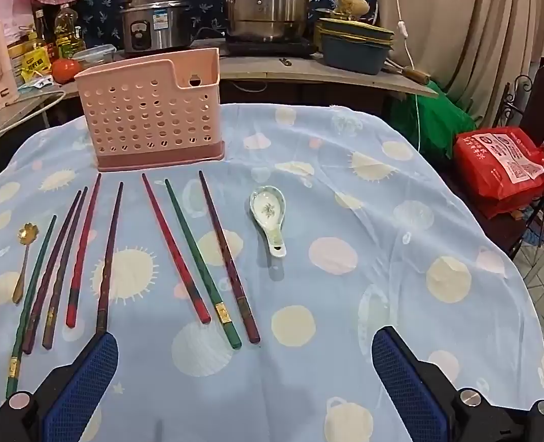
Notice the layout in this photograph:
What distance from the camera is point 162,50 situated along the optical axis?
90.9cm

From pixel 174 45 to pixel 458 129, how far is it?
39.88 inches

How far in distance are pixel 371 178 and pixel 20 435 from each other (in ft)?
1.33

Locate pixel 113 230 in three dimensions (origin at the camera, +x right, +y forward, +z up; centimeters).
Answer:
(-16.7, 30.4, -0.8)

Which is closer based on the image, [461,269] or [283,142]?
[461,269]

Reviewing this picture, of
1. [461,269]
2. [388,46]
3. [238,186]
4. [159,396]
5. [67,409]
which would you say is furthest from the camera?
[388,46]

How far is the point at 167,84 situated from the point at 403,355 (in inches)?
14.33

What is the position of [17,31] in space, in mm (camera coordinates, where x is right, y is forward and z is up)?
(-951, 743, 777)

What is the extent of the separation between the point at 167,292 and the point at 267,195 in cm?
15.3

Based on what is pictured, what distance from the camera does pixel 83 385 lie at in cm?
7.4

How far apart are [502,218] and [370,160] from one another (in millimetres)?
782

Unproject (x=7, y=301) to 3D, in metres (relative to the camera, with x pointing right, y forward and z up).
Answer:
(-0.260, 0.221, -0.075)

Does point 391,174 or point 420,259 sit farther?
point 391,174

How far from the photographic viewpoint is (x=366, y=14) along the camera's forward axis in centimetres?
99.3

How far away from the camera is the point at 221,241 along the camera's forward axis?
0.967ft

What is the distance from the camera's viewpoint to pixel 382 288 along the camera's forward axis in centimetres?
26.0

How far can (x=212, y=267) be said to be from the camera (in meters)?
0.28

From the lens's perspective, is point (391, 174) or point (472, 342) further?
point (391, 174)

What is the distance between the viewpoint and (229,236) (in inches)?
12.01

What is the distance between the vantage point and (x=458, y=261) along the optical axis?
0.27 metres

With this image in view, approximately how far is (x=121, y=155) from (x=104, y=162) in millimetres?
34

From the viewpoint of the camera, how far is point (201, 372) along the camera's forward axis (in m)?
0.20

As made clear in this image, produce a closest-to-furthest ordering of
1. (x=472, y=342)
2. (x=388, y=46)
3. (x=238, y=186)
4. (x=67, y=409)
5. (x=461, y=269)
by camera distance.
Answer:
(x=67, y=409), (x=472, y=342), (x=461, y=269), (x=238, y=186), (x=388, y=46)
